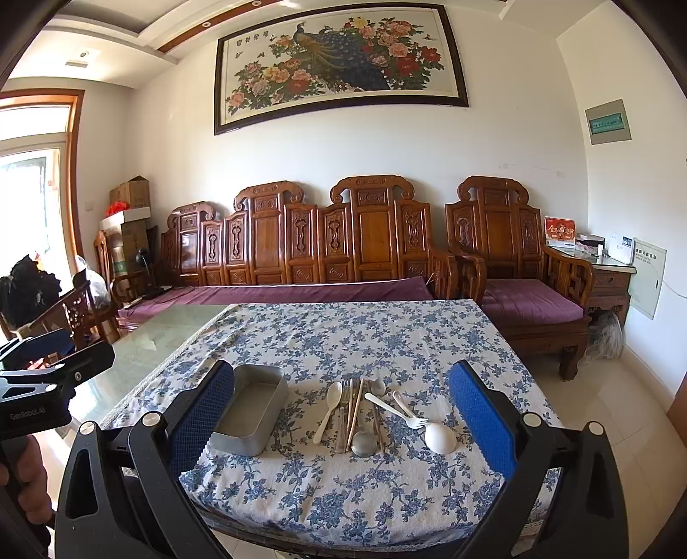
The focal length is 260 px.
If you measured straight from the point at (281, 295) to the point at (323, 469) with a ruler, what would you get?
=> about 1.20 metres
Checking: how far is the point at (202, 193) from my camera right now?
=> about 1.77 metres
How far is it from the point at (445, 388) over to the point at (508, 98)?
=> about 1.94 metres
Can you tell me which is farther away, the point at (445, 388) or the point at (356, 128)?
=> the point at (356, 128)
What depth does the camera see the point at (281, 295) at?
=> about 1.48 metres
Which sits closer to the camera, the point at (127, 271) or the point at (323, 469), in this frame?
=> the point at (323, 469)
